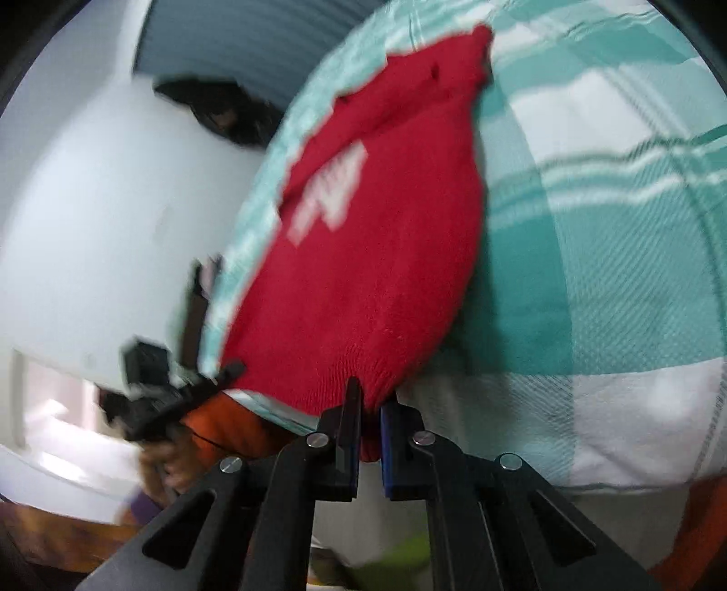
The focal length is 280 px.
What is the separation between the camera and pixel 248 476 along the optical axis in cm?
6.8

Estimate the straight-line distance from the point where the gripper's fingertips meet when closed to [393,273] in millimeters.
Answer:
62

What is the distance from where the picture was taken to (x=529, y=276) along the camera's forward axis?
0.326ft

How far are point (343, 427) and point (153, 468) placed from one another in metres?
0.303

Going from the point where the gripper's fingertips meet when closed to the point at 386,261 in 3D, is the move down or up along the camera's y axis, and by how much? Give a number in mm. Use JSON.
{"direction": "up", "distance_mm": 66}

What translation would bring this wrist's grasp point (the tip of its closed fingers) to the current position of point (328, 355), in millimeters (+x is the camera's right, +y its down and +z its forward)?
(-27, -8, 52)

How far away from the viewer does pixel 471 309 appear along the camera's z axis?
119mm

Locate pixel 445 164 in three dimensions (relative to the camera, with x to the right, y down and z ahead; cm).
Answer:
(4.6, -8.7, 14.5)

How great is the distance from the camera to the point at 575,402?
79 mm

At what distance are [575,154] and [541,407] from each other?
0.114 meters

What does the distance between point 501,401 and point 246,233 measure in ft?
2.285

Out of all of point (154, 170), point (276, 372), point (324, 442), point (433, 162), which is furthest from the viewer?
point (154, 170)

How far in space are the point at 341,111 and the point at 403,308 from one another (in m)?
0.377

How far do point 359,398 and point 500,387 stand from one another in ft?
0.195

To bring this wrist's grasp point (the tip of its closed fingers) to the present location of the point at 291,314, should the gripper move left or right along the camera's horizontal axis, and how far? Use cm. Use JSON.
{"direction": "left", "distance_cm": 6.9}

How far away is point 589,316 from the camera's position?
78 mm

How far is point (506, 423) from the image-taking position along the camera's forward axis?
104mm

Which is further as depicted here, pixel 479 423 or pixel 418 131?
pixel 418 131

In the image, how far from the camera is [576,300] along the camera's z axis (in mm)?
82

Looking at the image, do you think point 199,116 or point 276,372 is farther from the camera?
point 199,116

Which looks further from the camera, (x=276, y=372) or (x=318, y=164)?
(x=318, y=164)

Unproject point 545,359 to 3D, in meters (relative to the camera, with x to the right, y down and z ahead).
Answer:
(0.067, 0.018, 0.090)

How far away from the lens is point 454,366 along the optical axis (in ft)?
0.407

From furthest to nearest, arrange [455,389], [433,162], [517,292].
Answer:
1. [433,162]
2. [455,389]
3. [517,292]

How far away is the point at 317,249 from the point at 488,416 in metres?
0.188

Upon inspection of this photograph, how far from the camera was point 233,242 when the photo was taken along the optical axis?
2.579 feet

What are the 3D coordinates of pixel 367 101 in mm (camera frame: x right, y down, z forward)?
(0, -268, 283)
